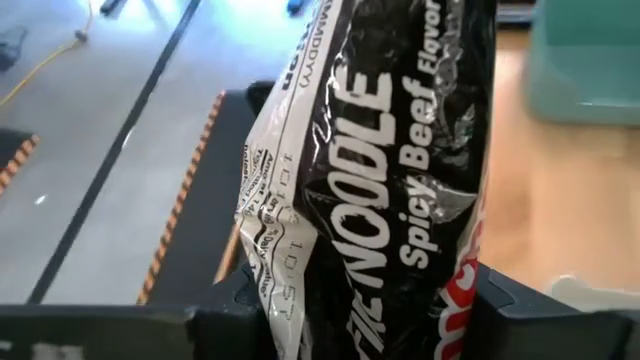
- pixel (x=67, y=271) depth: 54 inches
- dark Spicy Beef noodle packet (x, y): (x=401, y=180)
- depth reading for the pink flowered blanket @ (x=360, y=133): not visible
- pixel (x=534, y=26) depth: 15 inches
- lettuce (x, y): lettuce not found
